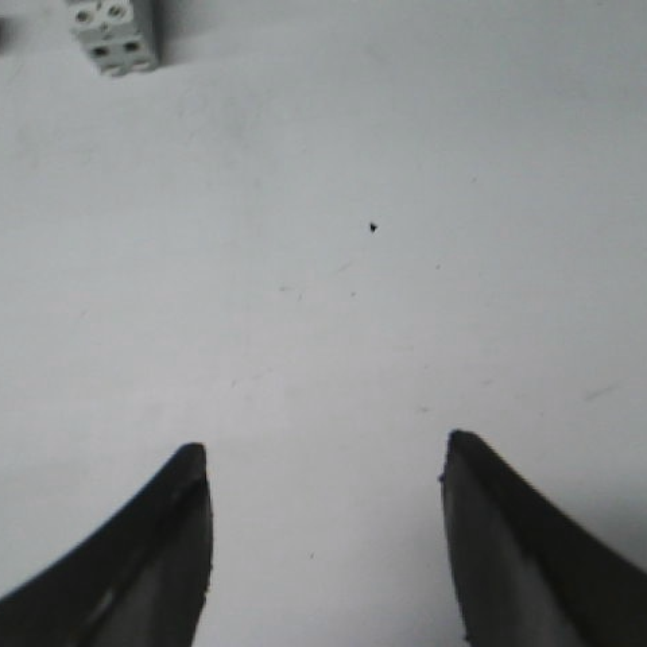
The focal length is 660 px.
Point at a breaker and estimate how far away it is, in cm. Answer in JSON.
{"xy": [113, 30], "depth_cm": 36.1}
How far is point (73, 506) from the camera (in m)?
0.33
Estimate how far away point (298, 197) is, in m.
0.36
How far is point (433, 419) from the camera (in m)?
0.32
